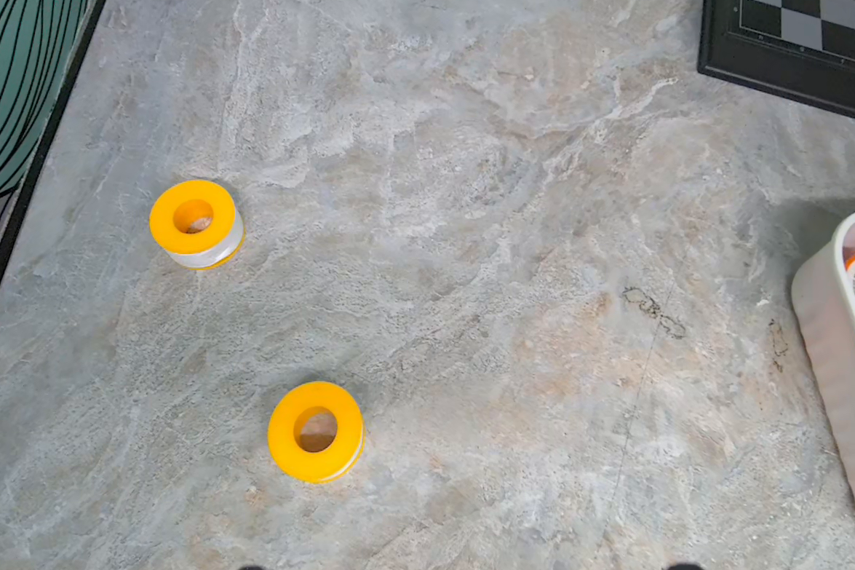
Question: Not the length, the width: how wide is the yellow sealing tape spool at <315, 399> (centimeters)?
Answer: ~6.2 centimeters

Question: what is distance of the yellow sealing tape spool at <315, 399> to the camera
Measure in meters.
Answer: ~0.329 meters

